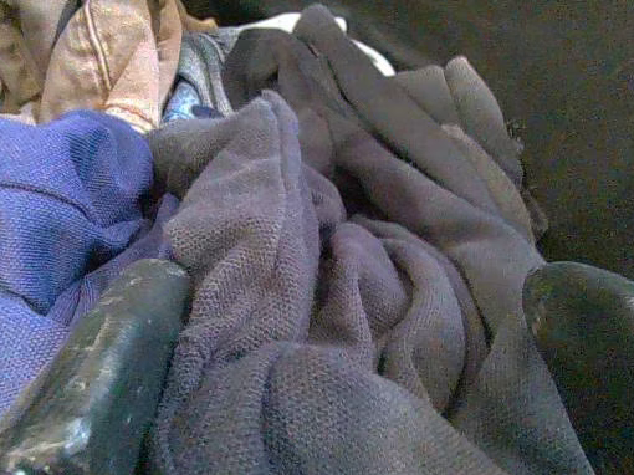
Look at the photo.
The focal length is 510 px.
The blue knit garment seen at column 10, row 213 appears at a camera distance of 110 millimeters.
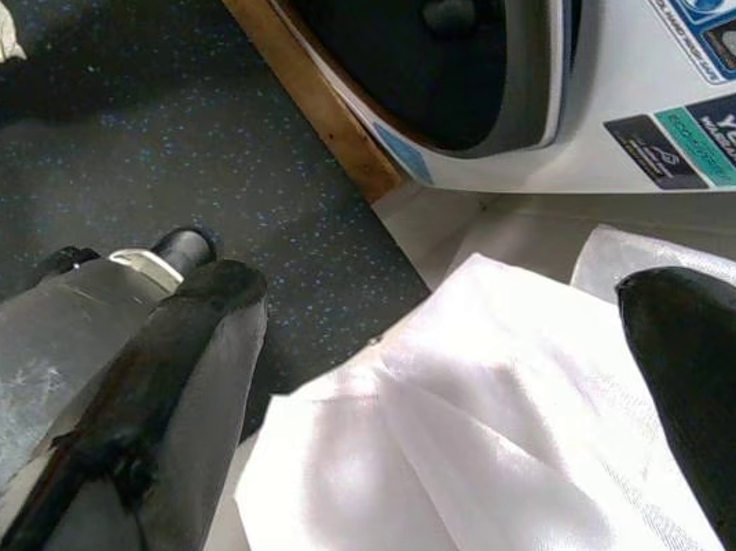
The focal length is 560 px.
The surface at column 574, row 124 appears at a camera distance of 282 millimeters.
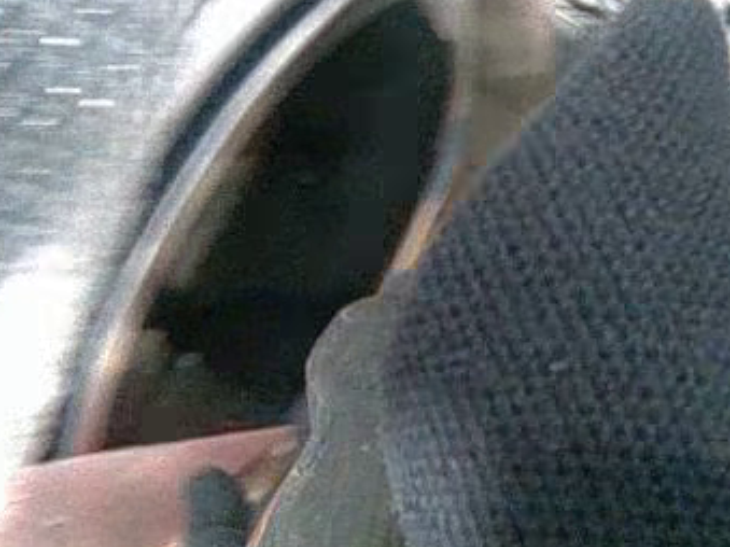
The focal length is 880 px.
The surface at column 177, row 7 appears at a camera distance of 215 millimeters.
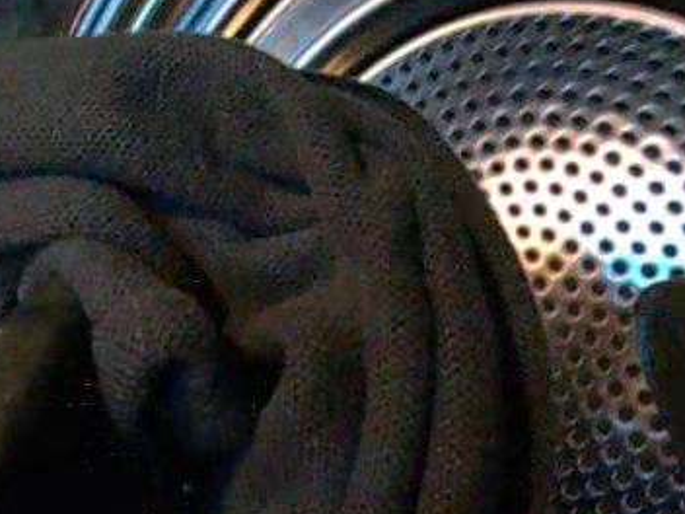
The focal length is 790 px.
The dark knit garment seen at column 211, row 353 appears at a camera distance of 79 millimeters.
